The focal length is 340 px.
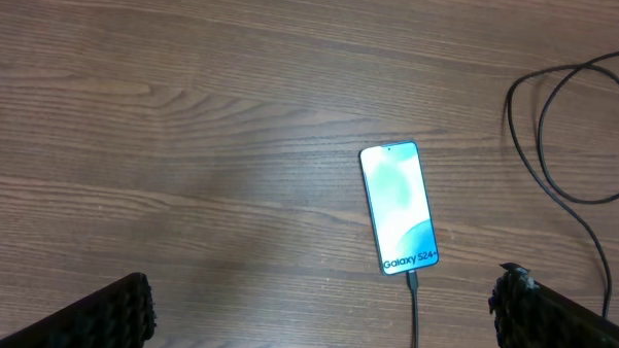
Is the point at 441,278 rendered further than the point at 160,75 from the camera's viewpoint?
Yes

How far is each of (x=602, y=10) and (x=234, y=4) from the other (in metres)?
0.52

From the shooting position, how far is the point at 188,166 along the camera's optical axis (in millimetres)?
389

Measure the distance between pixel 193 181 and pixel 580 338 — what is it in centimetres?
37.5

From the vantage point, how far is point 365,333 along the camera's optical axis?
0.41 metres

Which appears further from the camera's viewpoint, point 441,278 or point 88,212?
point 441,278

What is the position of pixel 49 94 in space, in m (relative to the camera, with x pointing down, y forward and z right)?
(-0.089, 0.373, -0.289)

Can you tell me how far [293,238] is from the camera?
40.1cm

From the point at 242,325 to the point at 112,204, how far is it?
0.20 meters

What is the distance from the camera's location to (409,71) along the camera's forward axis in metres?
0.43

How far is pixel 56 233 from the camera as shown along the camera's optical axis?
36.7 cm

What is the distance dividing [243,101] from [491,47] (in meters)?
0.34

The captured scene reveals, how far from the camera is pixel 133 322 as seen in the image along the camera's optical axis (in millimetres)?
84

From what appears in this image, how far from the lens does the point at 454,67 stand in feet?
1.45

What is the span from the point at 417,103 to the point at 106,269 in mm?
420

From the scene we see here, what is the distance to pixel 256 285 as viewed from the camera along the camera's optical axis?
0.39 m

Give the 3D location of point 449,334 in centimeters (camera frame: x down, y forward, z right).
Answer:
(20.4, 42.2, 17.9)

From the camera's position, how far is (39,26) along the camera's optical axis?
376 millimetres

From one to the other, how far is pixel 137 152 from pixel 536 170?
51.1cm

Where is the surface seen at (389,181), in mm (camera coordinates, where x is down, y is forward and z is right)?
(9, 412, 99)

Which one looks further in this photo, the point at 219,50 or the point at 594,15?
the point at 594,15
